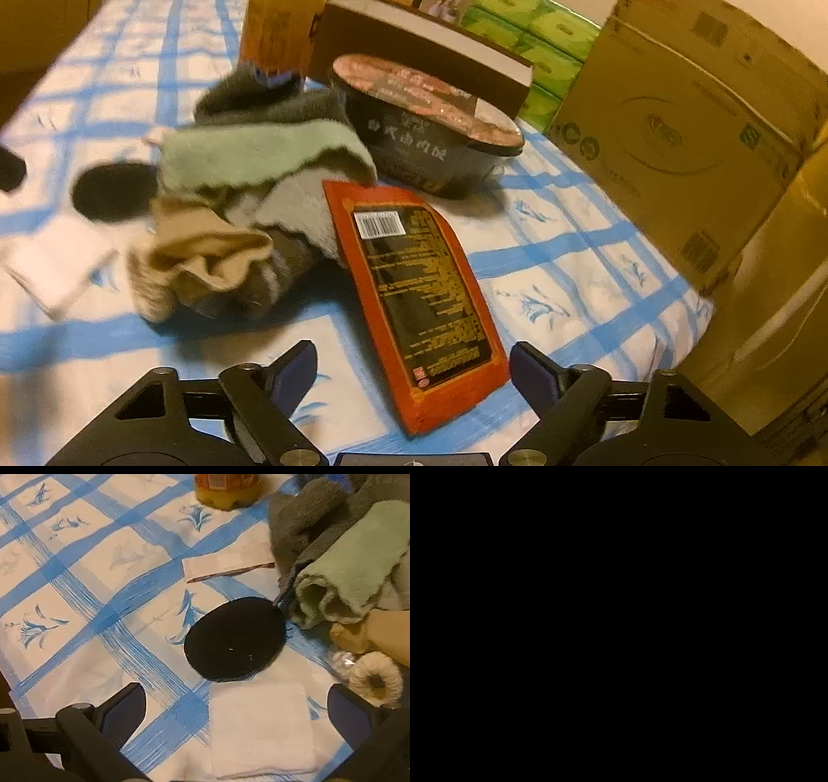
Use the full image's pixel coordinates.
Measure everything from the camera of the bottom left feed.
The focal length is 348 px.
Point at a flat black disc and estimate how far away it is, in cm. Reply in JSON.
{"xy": [234, 638], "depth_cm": 28.2}
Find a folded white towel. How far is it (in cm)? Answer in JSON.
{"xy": [262, 731], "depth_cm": 23.7}
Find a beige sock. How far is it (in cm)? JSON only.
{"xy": [399, 640], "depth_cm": 22.4}
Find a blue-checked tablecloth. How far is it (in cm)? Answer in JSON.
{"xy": [61, 542], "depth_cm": 37.6}
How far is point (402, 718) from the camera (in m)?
0.09
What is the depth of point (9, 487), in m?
0.48
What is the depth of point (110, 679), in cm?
26.8
